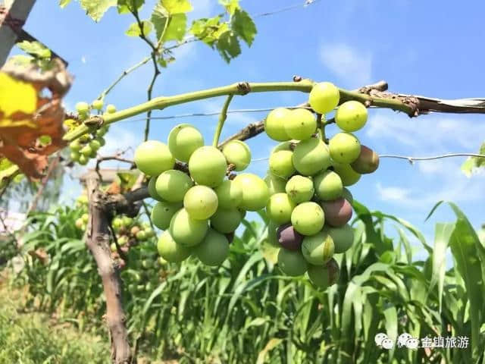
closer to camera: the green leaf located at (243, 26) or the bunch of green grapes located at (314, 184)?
bunch of green grapes
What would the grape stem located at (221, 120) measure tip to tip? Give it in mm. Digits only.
33
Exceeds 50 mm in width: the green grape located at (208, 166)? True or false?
false
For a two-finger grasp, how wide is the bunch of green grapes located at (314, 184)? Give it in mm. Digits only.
65
